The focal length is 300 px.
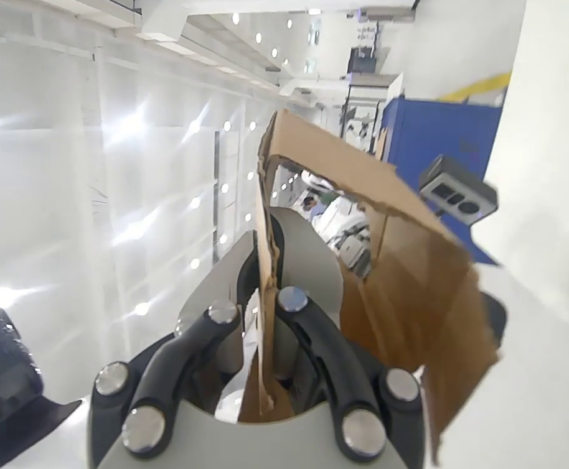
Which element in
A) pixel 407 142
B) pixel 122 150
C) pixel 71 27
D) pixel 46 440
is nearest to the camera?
pixel 46 440

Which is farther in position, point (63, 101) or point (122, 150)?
point (122, 150)

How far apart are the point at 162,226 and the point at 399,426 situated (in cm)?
537.0

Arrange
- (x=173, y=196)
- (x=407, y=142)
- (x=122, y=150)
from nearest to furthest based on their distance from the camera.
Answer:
(x=407, y=142)
(x=122, y=150)
(x=173, y=196)

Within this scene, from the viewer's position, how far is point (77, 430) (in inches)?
12.65

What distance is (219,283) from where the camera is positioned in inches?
3.92

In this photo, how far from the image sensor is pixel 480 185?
29.7 centimetres

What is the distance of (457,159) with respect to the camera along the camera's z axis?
1.19 metres

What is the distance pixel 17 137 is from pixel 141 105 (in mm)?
1908

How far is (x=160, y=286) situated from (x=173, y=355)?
18.184 feet

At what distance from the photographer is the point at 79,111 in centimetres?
339.0

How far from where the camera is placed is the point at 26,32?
106.08 inches

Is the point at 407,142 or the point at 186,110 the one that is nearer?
the point at 407,142

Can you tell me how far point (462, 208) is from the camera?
306 mm

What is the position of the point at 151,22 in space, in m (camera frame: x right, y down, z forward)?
(-1.798, -2.969, 3.773)

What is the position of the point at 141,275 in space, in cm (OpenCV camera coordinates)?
(-229.0, 66.2, 464.2)

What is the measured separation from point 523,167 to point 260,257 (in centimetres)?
59.8

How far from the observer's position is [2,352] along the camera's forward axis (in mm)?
376

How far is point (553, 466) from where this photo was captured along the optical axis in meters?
0.33

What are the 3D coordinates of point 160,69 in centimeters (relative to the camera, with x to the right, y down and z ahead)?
(-197.7, -271.7, 455.0)

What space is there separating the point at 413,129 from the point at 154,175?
4.38 meters

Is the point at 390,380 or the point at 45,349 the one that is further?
the point at 45,349

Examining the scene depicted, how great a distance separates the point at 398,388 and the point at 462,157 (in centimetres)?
132.8
